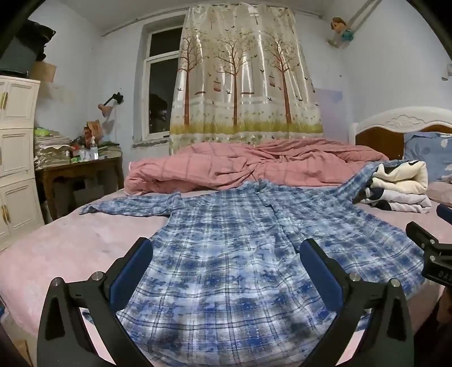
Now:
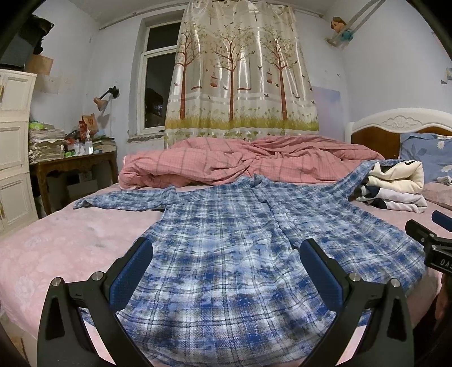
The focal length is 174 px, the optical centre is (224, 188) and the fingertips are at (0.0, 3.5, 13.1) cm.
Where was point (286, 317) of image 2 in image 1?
[287, 321]
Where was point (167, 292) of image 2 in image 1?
[172, 296]
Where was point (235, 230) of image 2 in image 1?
[239, 235]
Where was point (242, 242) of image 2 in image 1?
[246, 246]
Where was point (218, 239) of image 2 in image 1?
[223, 244]
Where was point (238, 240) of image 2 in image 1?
[242, 245]
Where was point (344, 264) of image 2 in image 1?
[347, 268]
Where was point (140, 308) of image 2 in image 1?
[145, 311]
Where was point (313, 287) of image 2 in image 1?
[316, 292]
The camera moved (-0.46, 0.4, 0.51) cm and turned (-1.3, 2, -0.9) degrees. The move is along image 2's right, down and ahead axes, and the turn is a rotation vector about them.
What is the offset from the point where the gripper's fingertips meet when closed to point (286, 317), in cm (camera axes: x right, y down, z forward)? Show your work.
Match in image 1: (287, 321)
Lens distortion: too large to triangulate
Estimated depth ≈ 13.8 cm
Right of the camera ≈ 6.5 cm
Down from the camera ≈ 13.7 cm
Offset = (right, down, depth) - fingertips = (6.5, 13.7, 13.8) - (0.0, 3.5, 13.1) = (6.5, 10.2, 0.7) cm
If I closed now, would that point be between the fingertips? no
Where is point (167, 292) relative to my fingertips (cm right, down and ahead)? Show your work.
Match in image 1: (172, 296)
Lens distortion: too large to triangulate
Estimated depth ≈ 18.3 cm
Right of the camera ≈ -7.2 cm
Down from the camera ≈ 13.1 cm
Offset = (right, down, depth) - fingertips = (-7.2, 13.1, 18.3) - (0.0, 3.5, 13.1) = (-7.2, 9.6, 5.2) cm
If I closed now, would that point be between the fingertips? no
